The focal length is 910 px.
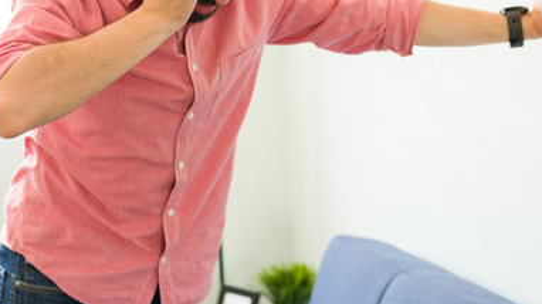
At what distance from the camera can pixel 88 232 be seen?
1.49 metres

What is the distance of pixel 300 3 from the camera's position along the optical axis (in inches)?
64.7

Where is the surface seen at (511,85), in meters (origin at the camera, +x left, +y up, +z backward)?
(-0.45, 0.12, -1.69)

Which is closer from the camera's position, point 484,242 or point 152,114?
point 152,114

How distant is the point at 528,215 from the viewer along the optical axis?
168 cm

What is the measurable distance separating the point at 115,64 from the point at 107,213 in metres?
0.40

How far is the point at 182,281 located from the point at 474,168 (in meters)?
0.64

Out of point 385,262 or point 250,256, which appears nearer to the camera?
point 385,262

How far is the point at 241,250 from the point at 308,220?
27 centimetres

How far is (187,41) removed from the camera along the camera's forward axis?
143 centimetres

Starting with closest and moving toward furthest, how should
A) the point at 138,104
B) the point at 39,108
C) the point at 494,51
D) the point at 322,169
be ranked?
the point at 39,108 < the point at 138,104 < the point at 494,51 < the point at 322,169

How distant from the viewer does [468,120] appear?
184cm

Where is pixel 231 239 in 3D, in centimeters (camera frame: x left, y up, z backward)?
(13, -28, -294)

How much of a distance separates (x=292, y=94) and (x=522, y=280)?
1.26m

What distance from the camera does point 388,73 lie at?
7.10 feet

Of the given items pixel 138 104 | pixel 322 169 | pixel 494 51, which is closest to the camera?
pixel 138 104

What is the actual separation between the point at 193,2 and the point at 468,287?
88cm

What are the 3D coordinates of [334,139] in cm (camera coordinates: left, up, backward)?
(-18, 3, -255)

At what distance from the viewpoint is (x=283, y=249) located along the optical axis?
2.99 metres

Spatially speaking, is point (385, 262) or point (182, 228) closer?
point (182, 228)

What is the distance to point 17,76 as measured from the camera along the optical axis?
43.9 inches

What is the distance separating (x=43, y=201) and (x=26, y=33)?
0.41 m

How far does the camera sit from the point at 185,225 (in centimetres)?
159
